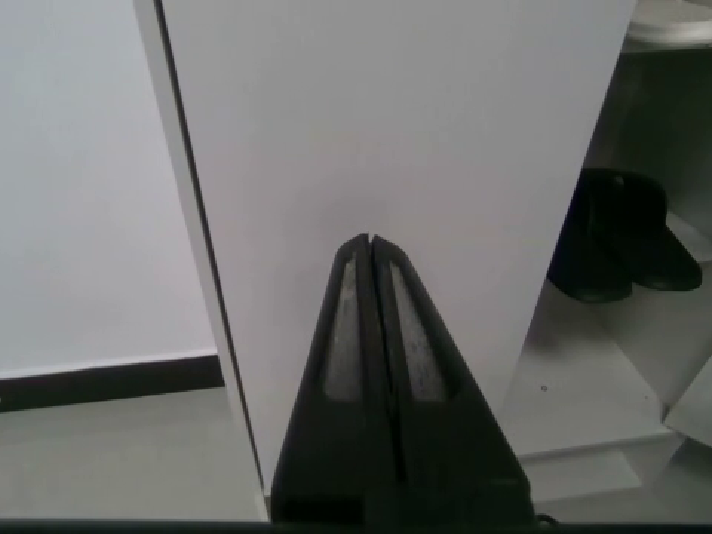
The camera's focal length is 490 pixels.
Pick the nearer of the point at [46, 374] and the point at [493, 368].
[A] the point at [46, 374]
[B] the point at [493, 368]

B

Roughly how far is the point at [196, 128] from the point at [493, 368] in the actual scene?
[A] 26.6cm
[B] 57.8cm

A

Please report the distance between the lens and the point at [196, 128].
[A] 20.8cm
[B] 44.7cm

A

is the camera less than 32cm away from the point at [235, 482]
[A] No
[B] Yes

A

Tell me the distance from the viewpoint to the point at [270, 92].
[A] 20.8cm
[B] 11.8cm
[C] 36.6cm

A

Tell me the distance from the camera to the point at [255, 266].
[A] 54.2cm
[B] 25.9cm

B

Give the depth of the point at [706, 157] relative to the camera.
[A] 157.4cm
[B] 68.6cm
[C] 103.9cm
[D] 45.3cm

D

